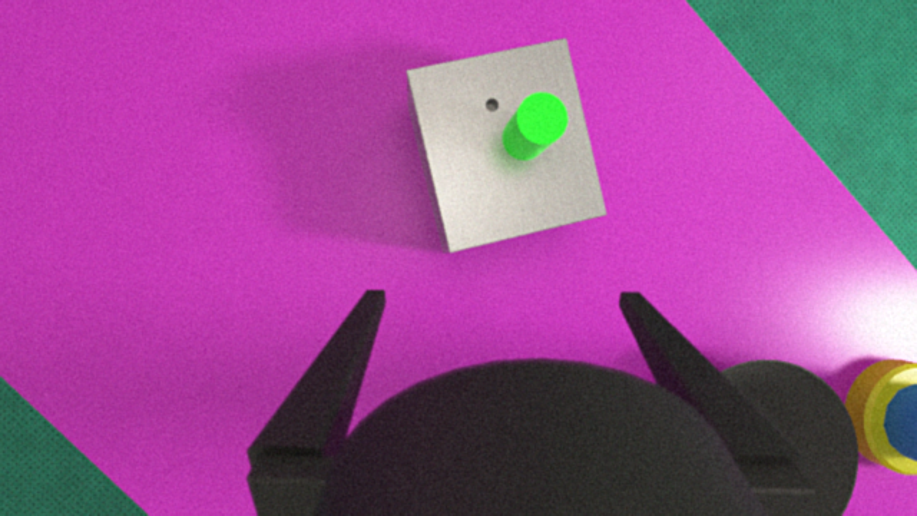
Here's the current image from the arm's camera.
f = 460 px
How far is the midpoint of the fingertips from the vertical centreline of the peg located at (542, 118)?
0.095 metres
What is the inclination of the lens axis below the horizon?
85°
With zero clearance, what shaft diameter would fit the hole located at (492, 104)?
0.008 metres
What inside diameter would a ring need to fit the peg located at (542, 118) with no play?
0.027 metres
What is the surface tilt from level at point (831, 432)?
44°
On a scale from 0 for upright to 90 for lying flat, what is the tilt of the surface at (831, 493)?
45°
